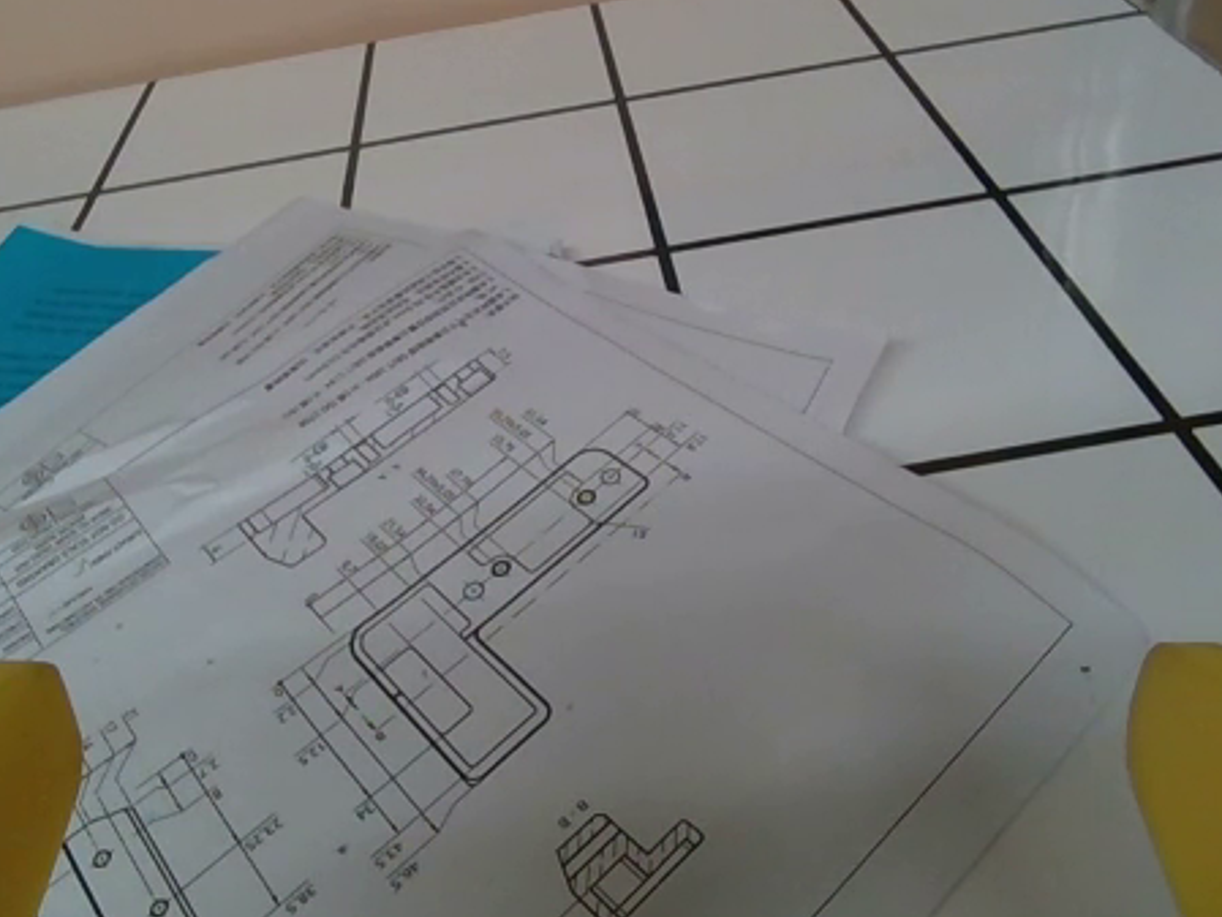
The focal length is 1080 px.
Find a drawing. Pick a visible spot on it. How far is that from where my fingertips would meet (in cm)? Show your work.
Where the fingertips would meet: pixel (594, 713), depth ≈ 9.3 cm
Drawing: pixel (611, 874), depth ≈ 17.7 cm
Ahead = object depth - fingertip depth = 17.7 - 9.3 = 8.4 cm
Right of the fingertips ≈ 0.5 cm
Down from the fingertips ≈ 5.8 cm
Straight-line distance = √(ahead² + right² + down²) = √(8.4² + 0.5² + 5.8²) = 10.2 cm
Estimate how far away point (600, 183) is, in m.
0.354
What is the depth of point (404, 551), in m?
0.240
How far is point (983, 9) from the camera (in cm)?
41.8
